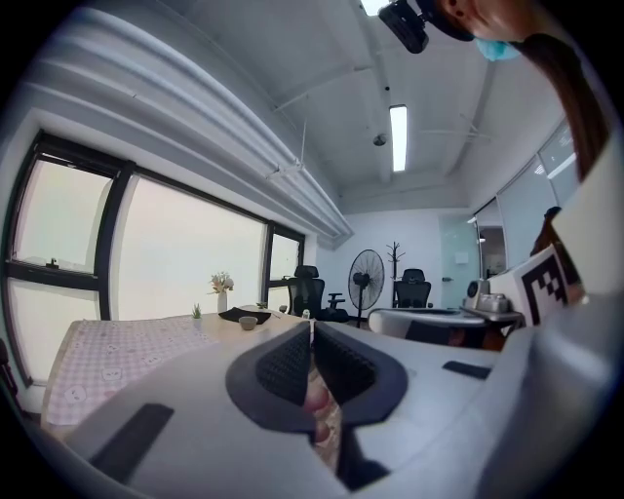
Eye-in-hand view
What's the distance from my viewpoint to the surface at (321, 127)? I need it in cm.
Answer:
Approximately 202.8 cm.
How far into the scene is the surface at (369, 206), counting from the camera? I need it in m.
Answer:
Approximately 3.389 m.
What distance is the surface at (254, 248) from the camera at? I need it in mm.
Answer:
Approximately 1888 mm.
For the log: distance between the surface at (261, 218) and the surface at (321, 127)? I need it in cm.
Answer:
Approximately 182.8 cm.
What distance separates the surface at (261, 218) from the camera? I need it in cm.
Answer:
Approximately 191.6 cm.
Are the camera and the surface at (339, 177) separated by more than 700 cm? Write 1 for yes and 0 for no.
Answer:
0
